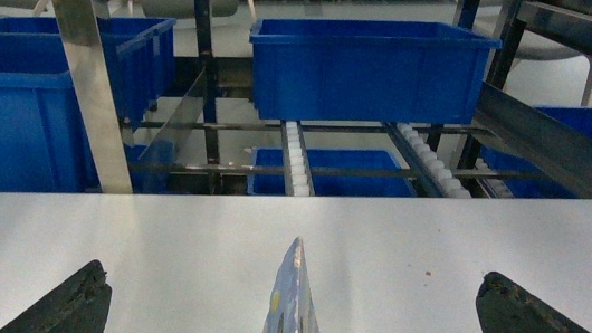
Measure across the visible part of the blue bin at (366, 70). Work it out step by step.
Physical size ≈ 44.9 cm
Opposite edges: (254, 68), (483, 73)
Size in pixels = √((483 - 254)² + (73 - 68)²) = 229 px
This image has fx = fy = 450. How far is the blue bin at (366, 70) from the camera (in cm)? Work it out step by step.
Depth = focal length · physical size / size in pixels = 450 · 44.9 / 229 = 88.2 cm
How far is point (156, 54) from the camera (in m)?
0.980
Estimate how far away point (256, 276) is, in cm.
43.4
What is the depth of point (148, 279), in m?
0.432
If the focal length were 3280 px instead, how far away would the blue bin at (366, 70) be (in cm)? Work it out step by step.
Depth = focal length · physical size / size in pixels = 3280 · 44.9 / 229 = 643.1 cm
